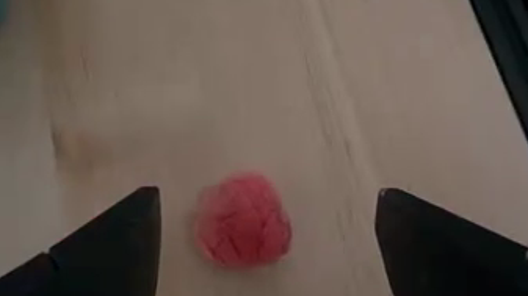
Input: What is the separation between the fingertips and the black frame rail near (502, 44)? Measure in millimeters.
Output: 130
